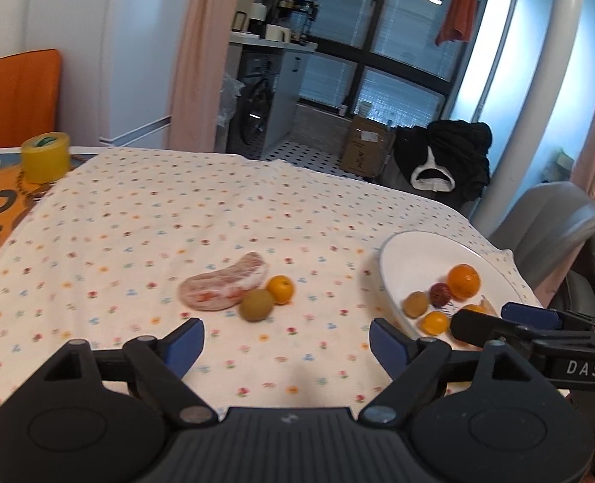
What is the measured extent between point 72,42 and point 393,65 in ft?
7.874

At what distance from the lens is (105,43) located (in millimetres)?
614

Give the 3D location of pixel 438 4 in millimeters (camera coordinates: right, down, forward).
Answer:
(1198, -1992, 1865)

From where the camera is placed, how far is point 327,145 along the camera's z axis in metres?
2.710

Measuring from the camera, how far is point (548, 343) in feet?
0.374

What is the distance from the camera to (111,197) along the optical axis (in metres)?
0.330

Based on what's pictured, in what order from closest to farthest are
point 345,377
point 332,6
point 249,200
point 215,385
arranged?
point 215,385 → point 345,377 → point 249,200 → point 332,6

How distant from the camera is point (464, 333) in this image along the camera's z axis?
0.580 feet

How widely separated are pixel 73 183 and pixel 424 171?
116.0 centimetres

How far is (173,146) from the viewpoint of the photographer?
1.115 m

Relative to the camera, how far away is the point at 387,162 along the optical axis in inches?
49.99

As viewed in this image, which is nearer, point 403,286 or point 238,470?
point 238,470

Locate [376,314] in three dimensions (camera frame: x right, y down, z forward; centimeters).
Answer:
(7.5, 7.0, 28.8)

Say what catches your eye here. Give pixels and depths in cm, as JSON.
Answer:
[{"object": "small round brown-green kiwi", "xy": [257, 305], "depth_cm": 24.3}, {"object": "small orange kumquat-like citrus", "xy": [281, 289], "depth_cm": 26.4}, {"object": "white ceramic plate", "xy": [392, 262], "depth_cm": 32.1}, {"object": "pale pink peeled pomelo segment", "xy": [224, 285], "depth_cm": 24.6}, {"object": "worktop", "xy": [122, 236], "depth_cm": 28.6}]

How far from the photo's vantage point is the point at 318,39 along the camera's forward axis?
2.332 metres

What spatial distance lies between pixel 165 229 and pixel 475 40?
8.596ft

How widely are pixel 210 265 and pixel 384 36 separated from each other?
270.5 centimetres

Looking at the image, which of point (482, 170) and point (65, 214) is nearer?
point (65, 214)
